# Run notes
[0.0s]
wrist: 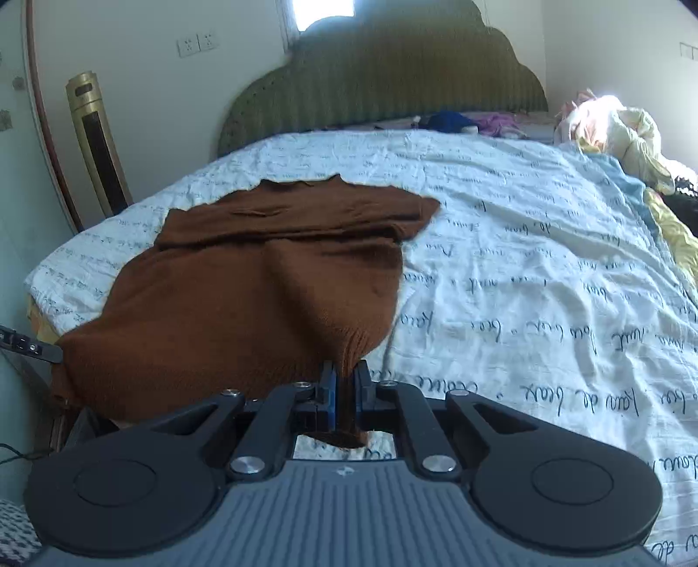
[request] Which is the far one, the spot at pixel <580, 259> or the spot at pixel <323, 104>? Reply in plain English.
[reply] That's the spot at pixel <323, 104>.
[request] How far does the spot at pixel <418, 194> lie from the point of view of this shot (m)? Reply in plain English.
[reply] 0.497 m or so.
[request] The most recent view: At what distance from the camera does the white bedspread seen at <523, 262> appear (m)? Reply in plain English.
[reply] I'd say 0.331 m.
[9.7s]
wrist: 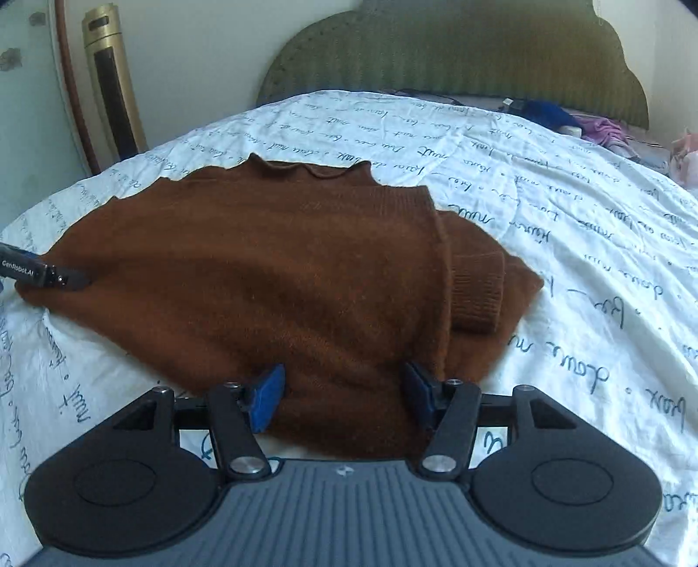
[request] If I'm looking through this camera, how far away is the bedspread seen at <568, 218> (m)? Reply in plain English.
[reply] 0.273 m or so.
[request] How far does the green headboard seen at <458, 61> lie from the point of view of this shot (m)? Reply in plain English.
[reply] Depth: 0.947 m.
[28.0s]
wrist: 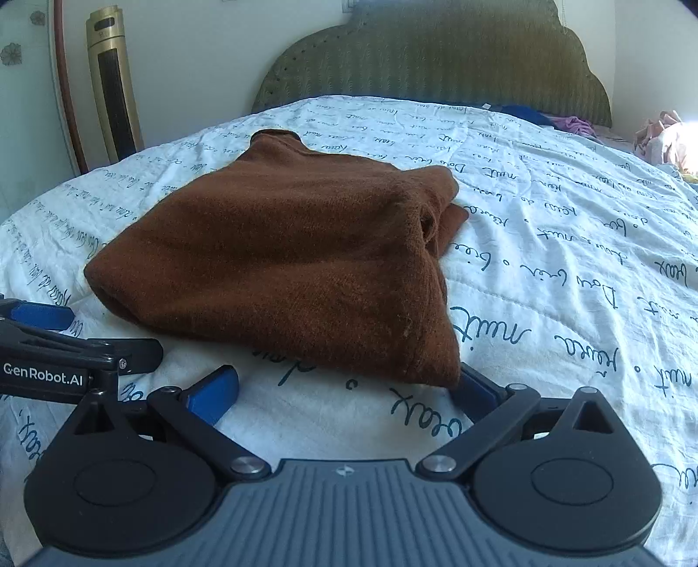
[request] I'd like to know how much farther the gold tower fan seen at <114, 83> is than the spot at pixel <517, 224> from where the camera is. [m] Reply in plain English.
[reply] It's 0.421 m deeper.
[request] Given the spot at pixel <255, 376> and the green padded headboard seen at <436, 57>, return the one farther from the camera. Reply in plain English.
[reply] I think the green padded headboard seen at <436, 57>.
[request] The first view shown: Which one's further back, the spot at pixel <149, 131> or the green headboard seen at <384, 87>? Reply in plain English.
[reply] I'd go with the green headboard seen at <384, 87>.
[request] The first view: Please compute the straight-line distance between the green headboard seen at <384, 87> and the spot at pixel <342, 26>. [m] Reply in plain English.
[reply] Somewhere around 0.368 m.
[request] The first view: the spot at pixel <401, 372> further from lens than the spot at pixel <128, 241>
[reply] Nope
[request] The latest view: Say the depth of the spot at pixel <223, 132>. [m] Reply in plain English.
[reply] The depth is 0.524 m.
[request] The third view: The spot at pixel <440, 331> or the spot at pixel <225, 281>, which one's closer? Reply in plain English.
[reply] That's the spot at pixel <440, 331>.
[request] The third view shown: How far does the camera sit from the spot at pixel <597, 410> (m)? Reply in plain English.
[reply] 0.065 m, roughly.
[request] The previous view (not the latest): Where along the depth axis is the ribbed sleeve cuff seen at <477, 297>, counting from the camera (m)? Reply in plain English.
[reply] Depth: 0.182 m.
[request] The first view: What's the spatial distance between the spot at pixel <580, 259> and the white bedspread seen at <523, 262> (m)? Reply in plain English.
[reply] It's about 0.081 m.
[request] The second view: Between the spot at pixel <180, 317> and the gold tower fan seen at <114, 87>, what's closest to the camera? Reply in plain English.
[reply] The spot at pixel <180, 317> is nearer the lens.
